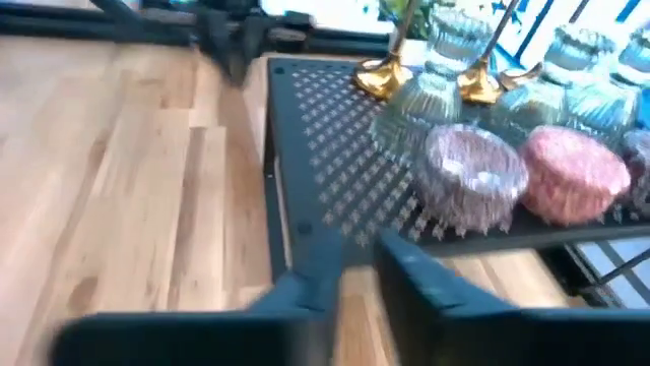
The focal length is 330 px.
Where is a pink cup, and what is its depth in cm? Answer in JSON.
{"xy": [574, 174], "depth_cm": 19.1}
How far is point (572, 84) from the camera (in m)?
0.230
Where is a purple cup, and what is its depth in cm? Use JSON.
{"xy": [475, 178], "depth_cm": 18.1}
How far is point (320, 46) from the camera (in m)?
0.630
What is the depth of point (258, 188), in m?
0.377
